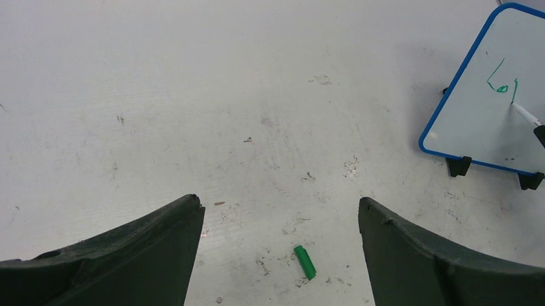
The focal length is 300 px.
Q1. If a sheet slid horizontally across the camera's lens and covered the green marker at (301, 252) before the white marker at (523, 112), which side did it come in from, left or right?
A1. left

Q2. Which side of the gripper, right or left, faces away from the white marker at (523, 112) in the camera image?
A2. left

